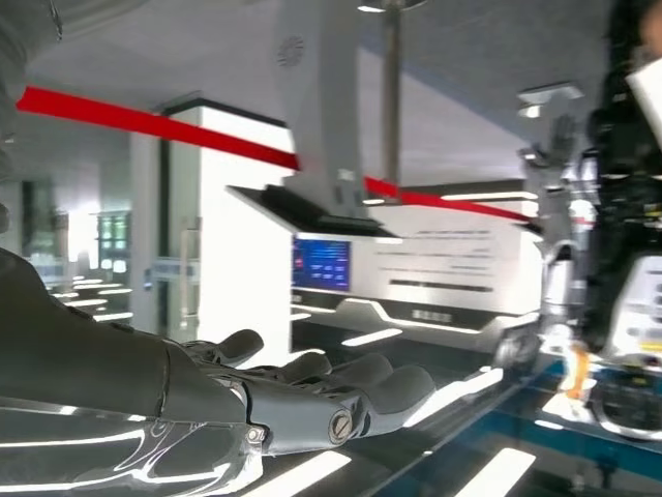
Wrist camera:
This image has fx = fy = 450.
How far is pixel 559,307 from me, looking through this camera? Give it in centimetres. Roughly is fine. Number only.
160
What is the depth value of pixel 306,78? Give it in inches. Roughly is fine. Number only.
50
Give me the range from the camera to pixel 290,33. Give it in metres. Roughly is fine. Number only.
1.29
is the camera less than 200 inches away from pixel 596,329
Yes.
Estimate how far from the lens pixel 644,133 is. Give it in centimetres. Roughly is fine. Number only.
159
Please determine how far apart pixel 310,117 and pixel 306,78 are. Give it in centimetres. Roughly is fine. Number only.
11
